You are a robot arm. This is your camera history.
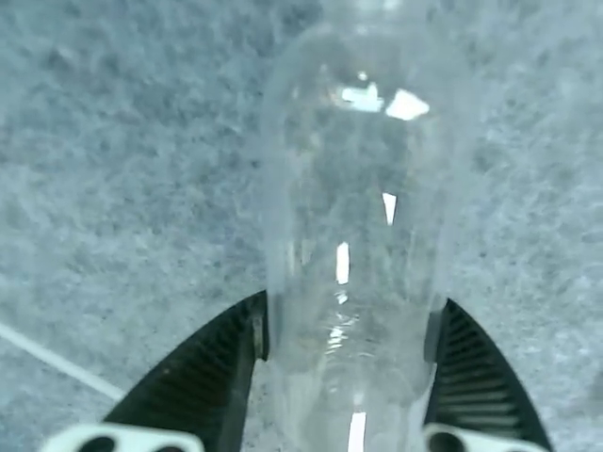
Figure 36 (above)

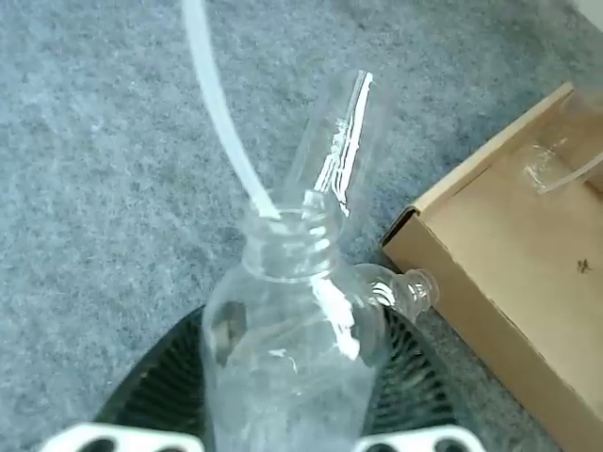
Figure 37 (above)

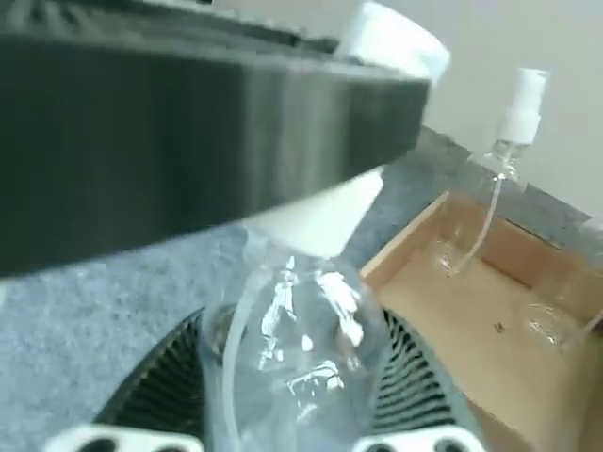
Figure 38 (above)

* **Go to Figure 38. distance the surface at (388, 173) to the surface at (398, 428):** 35.5 cm
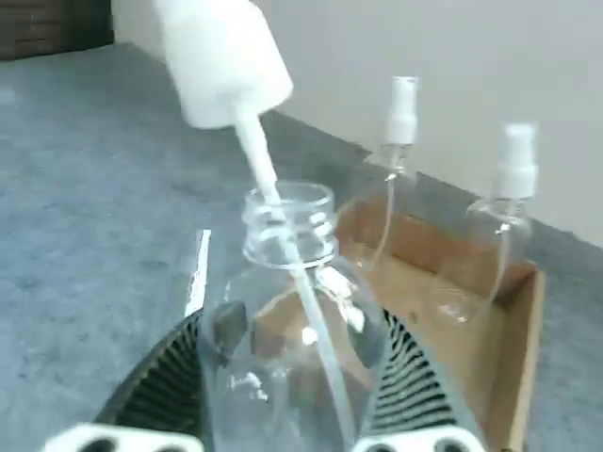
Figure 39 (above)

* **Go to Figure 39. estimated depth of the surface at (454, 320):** 31.1 cm
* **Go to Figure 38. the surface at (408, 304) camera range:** 29.4 cm
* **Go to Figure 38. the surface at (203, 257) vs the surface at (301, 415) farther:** the surface at (203, 257)
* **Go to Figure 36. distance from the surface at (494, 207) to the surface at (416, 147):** 2.9 cm
